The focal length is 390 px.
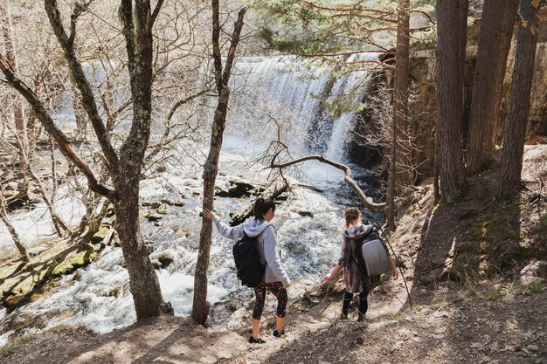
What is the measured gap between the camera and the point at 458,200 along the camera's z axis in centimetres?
686

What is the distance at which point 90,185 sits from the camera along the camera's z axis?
4.75 m

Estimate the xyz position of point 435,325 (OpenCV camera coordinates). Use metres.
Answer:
(1.62, 1.43, 3.89)

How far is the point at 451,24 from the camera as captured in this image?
661cm

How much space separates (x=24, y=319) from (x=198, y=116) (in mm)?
5359

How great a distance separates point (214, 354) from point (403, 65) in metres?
7.05

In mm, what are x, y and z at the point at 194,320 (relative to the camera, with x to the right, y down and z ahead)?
(-1113, 1956, 5492)

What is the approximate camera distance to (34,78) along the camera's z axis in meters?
8.91

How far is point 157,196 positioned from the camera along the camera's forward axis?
13789mm

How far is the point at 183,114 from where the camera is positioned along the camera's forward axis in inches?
373

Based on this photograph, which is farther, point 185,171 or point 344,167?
point 185,171

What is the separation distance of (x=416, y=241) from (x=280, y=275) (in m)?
3.51

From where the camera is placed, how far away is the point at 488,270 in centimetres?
520

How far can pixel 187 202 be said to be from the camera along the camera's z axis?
13.5 meters

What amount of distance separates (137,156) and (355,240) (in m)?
2.78

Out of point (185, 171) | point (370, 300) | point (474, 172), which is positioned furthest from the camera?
point (185, 171)

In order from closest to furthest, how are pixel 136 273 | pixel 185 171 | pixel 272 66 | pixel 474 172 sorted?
1. pixel 136 273
2. pixel 474 172
3. pixel 185 171
4. pixel 272 66

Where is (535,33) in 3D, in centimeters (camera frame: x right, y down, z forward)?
(335, -190, 500)

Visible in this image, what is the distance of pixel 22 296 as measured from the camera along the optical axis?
824 centimetres

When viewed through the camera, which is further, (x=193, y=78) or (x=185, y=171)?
(x=185, y=171)

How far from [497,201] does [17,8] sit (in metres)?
10.9

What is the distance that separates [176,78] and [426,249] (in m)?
6.16

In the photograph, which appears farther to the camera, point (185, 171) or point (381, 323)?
point (185, 171)
